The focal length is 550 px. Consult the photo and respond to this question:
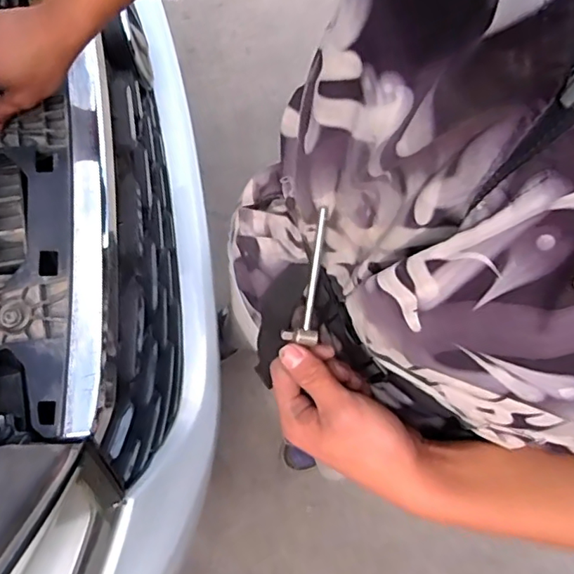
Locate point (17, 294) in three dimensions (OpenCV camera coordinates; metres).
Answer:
(-0.230, 0.006, 0.437)

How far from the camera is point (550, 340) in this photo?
24.3cm

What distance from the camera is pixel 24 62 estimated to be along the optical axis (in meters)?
0.41

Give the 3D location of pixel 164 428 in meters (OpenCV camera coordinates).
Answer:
(-0.127, 0.143, 0.548)

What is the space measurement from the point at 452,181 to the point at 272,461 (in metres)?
1.13

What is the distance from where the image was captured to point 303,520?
1292mm

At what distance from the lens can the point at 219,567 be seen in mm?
1213

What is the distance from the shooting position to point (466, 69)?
0.666ft

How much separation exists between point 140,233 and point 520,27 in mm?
394

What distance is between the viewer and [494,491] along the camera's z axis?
0.36m

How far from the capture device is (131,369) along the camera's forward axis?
0.47 meters

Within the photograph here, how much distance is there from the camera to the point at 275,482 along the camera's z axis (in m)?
1.29

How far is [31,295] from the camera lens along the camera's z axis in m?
0.44

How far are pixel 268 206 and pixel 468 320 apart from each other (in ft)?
0.79

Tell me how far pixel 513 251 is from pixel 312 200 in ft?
0.49

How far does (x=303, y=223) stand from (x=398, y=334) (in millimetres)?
129

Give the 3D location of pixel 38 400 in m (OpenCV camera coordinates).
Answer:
(-0.199, 0.091, 0.415)
